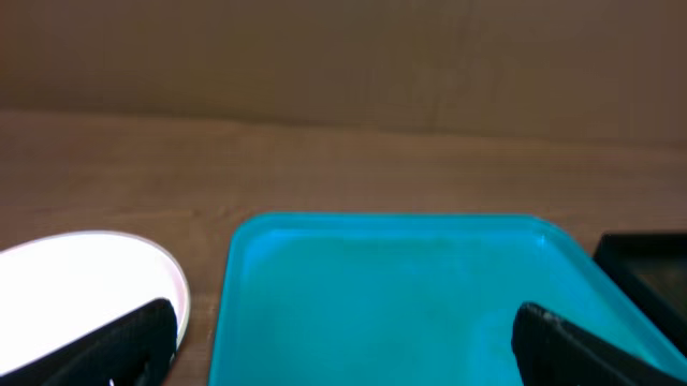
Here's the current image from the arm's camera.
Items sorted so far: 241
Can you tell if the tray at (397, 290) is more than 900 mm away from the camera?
No
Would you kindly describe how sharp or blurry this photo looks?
Somewhat blurry
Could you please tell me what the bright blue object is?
A tray
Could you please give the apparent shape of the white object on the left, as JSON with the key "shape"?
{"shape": "round"}
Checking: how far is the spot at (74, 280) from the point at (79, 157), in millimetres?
Around 248 mm
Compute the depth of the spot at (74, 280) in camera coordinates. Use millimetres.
Around 303 mm
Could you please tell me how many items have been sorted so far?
241 items
